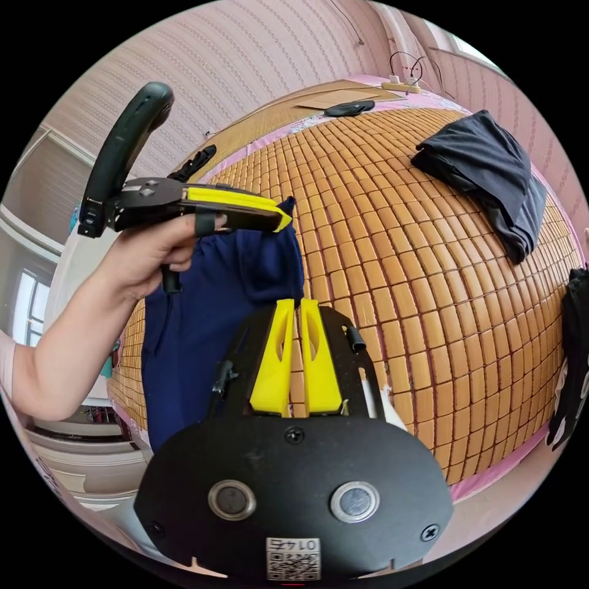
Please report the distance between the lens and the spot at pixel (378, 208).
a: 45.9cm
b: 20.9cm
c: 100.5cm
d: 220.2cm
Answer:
b
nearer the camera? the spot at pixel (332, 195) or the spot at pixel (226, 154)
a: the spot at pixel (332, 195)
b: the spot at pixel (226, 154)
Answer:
a
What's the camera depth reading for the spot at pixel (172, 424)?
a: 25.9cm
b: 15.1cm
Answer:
a
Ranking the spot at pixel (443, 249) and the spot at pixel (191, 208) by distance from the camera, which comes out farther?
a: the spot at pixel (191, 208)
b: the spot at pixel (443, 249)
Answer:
b
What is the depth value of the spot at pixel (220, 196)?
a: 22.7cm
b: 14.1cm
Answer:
b
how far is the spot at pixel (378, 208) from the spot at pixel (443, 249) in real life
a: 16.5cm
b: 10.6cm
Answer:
b
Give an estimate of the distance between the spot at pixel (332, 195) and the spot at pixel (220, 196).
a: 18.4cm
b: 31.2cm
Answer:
a
